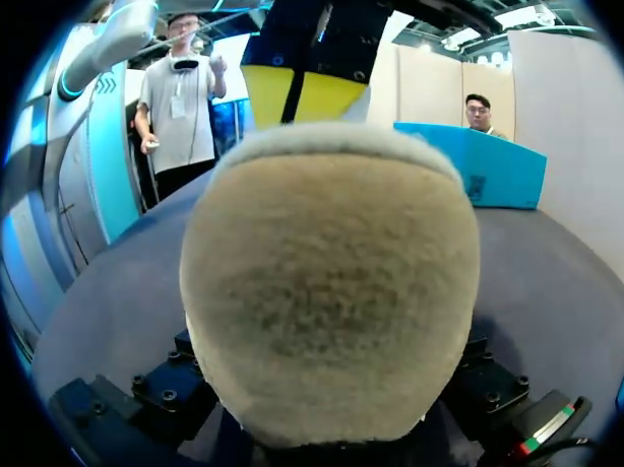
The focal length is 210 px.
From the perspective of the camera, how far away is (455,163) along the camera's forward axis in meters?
0.300

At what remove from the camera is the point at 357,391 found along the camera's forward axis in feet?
0.125

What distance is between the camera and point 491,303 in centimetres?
12.6

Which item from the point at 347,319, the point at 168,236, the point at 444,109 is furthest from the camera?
the point at 444,109

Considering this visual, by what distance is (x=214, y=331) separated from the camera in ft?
0.135

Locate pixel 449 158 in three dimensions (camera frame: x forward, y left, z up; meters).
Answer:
(0.316, -0.248, 0.140)

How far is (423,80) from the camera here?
1599 mm

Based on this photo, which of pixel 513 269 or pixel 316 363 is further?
pixel 513 269

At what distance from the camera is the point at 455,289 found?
0.038 meters

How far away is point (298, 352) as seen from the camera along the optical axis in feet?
0.128

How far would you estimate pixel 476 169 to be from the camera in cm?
27.5

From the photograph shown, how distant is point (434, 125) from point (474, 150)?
0.119 meters

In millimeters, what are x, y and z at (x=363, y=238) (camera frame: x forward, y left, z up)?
(37, -9, -1)

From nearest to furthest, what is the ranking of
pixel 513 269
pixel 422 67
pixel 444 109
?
1. pixel 513 269
2. pixel 422 67
3. pixel 444 109

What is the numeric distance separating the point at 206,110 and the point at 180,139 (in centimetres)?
23.0

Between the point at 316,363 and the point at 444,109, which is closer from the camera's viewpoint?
the point at 316,363

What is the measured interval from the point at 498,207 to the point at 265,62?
46.6 centimetres

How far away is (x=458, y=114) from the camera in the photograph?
1719mm

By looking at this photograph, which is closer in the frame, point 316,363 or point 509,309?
point 316,363

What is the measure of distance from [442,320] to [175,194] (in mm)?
613

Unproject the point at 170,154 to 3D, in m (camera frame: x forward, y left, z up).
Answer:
(0.855, 0.723, 0.397)

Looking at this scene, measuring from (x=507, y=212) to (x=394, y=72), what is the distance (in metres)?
2.108

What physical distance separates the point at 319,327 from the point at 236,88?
6.471 ft
